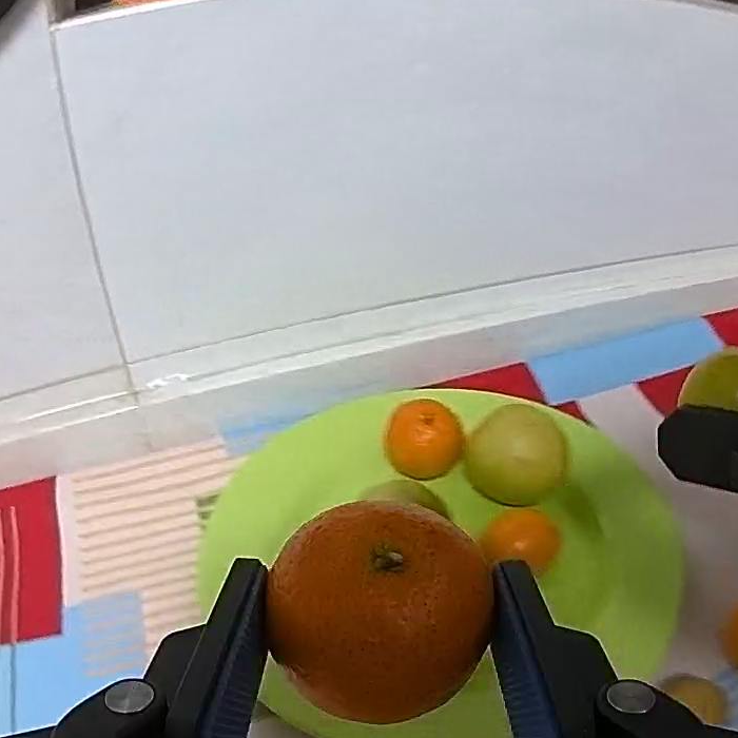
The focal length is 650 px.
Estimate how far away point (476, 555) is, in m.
0.108
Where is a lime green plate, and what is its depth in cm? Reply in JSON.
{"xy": [617, 577], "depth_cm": 26.6}
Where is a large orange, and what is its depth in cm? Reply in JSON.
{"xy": [376, 590], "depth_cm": 9.7}
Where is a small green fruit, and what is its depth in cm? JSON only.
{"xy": [518, 452], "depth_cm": 29.4}
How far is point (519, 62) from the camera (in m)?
0.310
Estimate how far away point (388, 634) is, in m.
0.095
